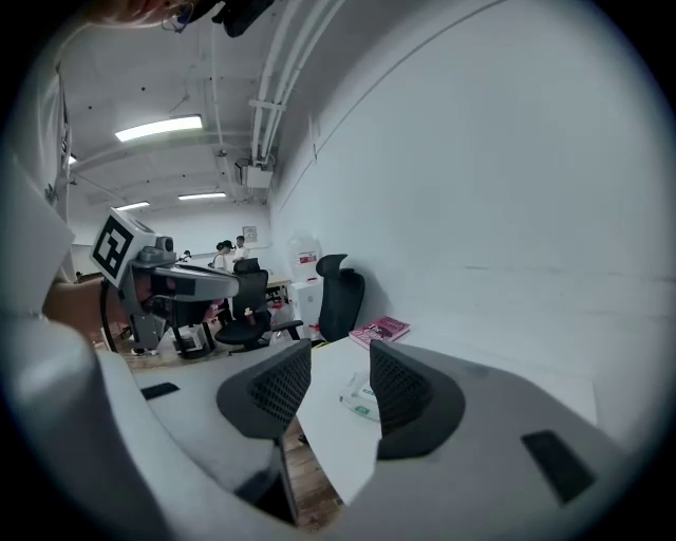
### What distance is the point at (289,257) from the camera at in m? Tell me briefly.
Depth: 1.65 m.

### What's the spatial distance between the point at (346,147) and the point at (455,329) in m? Tell me briefly.
About 1.27 m, straight-line.

### Which is the more faraway one, the point at (395,229) or the point at (455,329)? Tell me briefly.
the point at (395,229)

